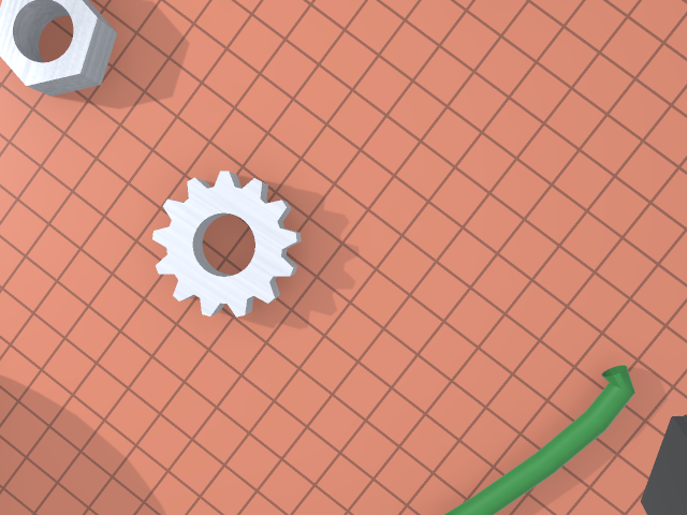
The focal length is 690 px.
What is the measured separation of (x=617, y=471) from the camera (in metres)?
0.184

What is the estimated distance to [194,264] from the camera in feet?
0.587

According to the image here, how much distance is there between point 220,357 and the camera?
0.189 meters

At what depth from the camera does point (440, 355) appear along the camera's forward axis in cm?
18.6

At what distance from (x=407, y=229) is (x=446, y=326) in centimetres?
2.8

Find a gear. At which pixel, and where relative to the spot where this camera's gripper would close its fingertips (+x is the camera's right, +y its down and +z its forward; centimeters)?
(191, 244), offset (-3.3, -3.4, 7.3)

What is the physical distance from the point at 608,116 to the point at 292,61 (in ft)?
0.276

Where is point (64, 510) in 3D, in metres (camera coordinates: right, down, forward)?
(-0.079, 0.072, 0.193)

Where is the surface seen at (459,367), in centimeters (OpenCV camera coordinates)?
(3.1, 2.9, 18.6)

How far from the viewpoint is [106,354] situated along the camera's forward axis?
7.52 inches

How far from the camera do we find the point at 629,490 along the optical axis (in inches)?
7.26

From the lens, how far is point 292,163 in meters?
0.187

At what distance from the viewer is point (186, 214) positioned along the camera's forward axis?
0.179 meters

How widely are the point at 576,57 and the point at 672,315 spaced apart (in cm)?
7.2

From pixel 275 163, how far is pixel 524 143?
6.6 centimetres

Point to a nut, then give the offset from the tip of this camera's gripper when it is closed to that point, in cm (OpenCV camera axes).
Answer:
(25,39), offset (-7.9, -8.9, 7.7)
